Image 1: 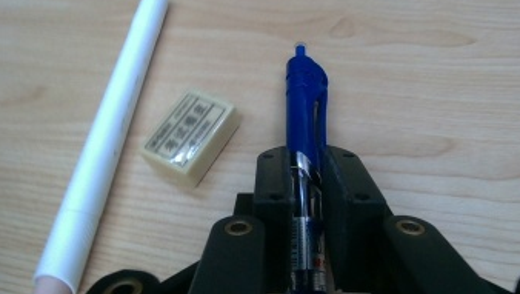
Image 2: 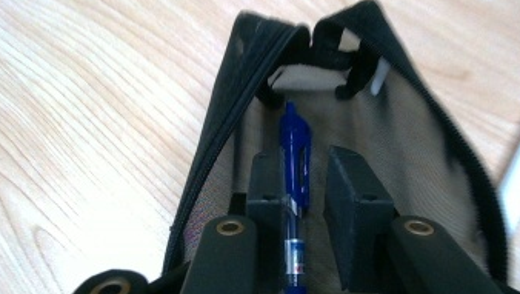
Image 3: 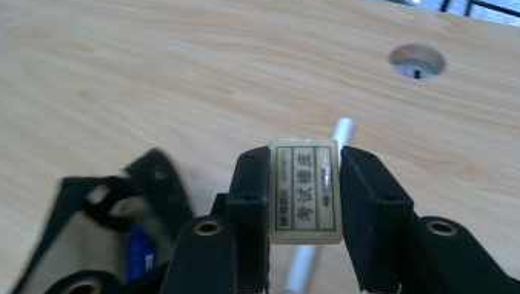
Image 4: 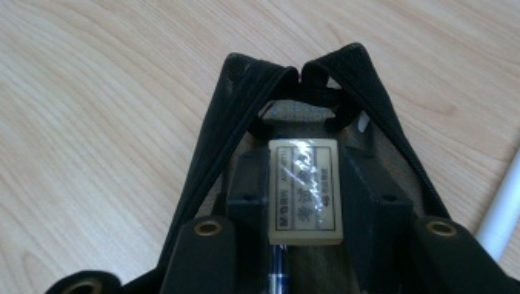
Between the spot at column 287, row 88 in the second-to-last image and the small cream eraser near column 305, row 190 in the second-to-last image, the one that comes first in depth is the small cream eraser near column 305, row 190 in the second-to-last image.
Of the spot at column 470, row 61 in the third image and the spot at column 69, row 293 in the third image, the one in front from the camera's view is the spot at column 69, row 293 in the third image.
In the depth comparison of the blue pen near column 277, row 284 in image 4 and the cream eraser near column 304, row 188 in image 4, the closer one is the cream eraser.
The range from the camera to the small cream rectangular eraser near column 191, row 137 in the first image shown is 0.120 meters.
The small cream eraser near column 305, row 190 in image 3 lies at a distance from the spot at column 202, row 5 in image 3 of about 0.366 meters.
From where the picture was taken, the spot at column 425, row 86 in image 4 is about 0.202 meters away.
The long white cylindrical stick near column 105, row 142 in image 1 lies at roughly 0.126 meters from the camera.
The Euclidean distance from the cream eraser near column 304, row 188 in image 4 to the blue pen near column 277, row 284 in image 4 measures 0.075 meters.
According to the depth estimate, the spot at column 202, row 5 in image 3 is 0.405 meters from the camera.
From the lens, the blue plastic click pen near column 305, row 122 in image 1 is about 0.108 meters away.
